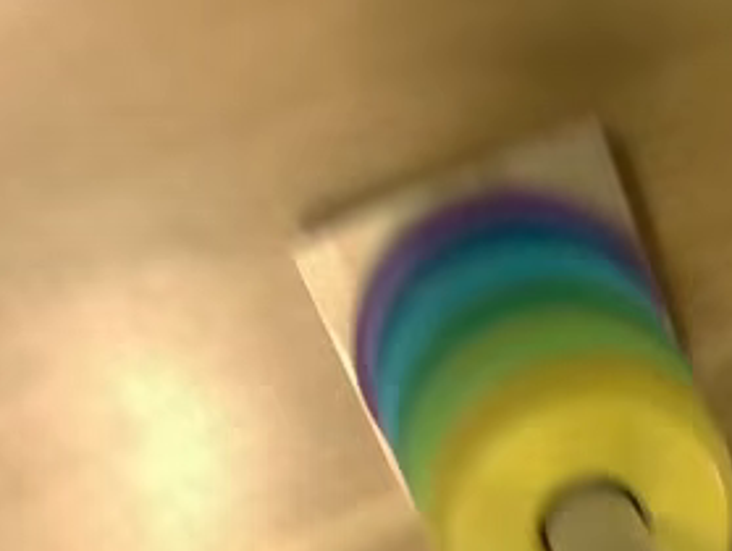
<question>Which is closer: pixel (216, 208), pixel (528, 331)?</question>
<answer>Pixel (528, 331)</answer>
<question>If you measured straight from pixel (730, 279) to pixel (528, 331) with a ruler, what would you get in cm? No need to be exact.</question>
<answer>Approx. 14 centimeters</answer>
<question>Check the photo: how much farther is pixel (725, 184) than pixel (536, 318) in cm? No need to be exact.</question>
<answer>Approx. 10 centimeters</answer>
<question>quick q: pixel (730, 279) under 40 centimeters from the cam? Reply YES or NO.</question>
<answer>YES</answer>
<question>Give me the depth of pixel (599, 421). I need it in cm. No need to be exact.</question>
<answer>Approx. 15 centimeters</answer>
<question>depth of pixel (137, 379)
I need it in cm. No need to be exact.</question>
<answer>Approx. 29 centimeters</answer>
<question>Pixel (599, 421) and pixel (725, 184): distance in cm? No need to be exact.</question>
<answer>Approx. 16 centimeters</answer>
